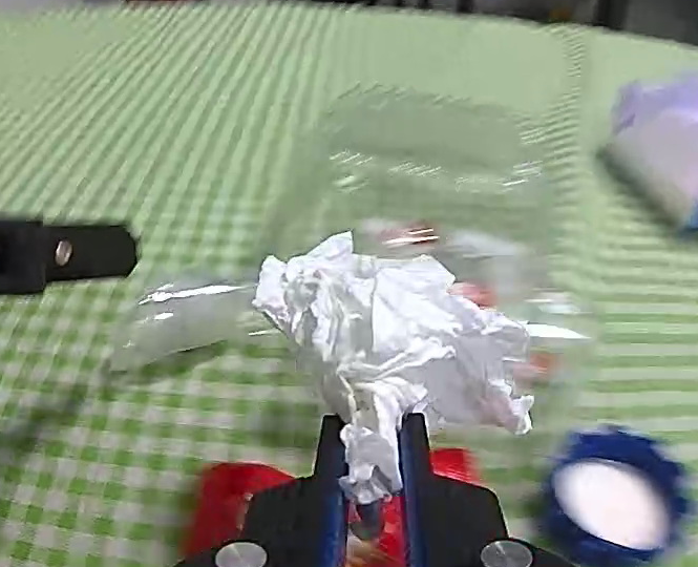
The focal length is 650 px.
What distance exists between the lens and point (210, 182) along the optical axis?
1.189 feet

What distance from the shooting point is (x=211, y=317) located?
26.6 centimetres

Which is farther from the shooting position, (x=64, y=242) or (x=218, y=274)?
(x=218, y=274)

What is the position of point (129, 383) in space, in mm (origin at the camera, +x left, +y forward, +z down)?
(88, 246, 40)

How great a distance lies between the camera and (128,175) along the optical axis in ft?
1.194

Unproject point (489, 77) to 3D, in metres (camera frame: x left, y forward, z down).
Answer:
(-0.115, 0.507, -0.170)

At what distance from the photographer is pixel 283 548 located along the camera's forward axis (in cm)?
8.3

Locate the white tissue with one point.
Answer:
(394, 331)

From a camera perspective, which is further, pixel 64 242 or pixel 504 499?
pixel 504 499

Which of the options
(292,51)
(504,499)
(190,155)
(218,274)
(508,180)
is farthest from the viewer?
(292,51)

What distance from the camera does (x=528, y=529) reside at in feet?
0.667

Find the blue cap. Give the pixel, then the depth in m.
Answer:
(612, 499), 0.199 m

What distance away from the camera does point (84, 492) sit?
0.206m

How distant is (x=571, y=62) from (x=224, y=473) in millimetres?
507

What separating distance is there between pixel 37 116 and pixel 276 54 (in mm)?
206

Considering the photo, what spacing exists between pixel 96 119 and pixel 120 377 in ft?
0.811

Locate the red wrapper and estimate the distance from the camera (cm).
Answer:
(225, 503), 19.7 cm

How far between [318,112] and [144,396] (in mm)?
258

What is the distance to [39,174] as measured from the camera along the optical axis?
1.187 feet

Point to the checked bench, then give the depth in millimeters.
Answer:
[128, 100], 444 millimeters

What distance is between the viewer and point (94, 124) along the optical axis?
0.413 m
